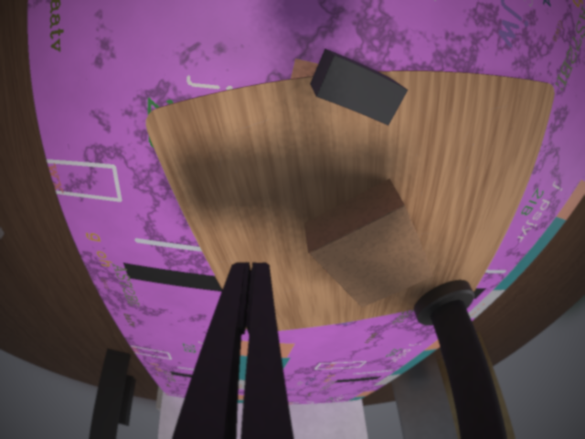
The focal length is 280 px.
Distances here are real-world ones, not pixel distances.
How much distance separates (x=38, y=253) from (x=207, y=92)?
168.0 centimetres

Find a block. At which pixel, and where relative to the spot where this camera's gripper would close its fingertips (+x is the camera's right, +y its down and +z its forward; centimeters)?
[356,87], offset (5.1, -8.9, 2.1)

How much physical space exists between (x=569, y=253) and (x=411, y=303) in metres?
2.399

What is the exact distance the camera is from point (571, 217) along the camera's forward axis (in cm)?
119.5

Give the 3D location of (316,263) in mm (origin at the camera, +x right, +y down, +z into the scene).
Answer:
(24, 44, 274)

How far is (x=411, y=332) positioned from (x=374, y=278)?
0.870 ft

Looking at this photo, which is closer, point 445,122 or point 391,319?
point 445,122

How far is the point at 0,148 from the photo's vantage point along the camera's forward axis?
695mm

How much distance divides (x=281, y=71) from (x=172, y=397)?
0.886 meters

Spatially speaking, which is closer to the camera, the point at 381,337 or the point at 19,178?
the point at 381,337

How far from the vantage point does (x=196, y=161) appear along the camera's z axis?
19.1cm

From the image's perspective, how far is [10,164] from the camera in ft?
2.466

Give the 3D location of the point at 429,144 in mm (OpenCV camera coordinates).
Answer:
(103, -57, 191)

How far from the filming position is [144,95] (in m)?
0.156

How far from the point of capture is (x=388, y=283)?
9.76 inches

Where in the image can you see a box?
(369,245)

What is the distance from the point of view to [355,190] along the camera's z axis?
0.713ft

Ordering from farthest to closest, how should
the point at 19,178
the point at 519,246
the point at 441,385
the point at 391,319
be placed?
the point at 441,385
the point at 19,178
the point at 391,319
the point at 519,246

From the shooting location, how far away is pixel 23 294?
1395 millimetres
